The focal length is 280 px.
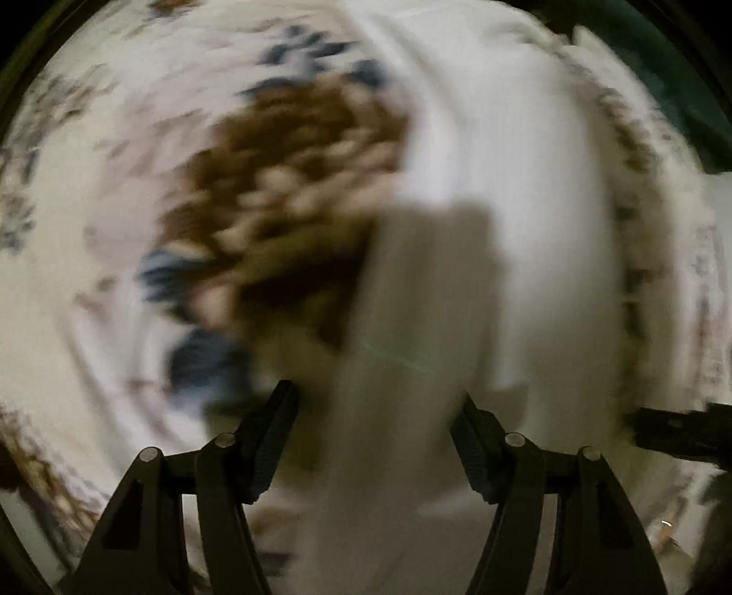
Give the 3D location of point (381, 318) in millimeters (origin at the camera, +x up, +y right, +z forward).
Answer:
(-2, 6, 107)

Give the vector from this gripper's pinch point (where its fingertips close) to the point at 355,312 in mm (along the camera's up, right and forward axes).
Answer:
(36, -4, -23)

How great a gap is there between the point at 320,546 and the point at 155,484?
0.085 m

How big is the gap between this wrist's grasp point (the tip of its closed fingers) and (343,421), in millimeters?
29

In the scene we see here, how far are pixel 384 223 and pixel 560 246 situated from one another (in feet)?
0.311

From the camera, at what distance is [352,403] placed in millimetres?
104

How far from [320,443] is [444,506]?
0.065m

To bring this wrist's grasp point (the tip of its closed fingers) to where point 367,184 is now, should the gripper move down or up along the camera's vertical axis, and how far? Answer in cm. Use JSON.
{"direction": "up", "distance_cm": 9.0}

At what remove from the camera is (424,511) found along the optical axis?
0.103 m

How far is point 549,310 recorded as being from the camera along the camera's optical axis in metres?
0.116

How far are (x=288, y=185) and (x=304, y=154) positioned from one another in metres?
0.017

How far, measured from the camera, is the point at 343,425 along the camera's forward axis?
0.103 metres

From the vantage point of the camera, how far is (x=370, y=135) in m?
0.112

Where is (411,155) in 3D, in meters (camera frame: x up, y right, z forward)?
(0.073, 0.021, 0.114)

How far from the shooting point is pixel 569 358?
0.113 m

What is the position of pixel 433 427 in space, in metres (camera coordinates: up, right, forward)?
(-0.045, 0.026, 0.104)

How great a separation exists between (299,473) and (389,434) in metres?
0.041

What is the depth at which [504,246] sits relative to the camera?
0.387 feet

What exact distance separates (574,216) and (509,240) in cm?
5.5

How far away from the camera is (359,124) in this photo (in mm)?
112

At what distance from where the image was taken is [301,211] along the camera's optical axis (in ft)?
0.348

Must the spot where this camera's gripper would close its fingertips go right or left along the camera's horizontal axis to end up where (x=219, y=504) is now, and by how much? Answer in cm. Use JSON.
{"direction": "left", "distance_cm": 3.3}
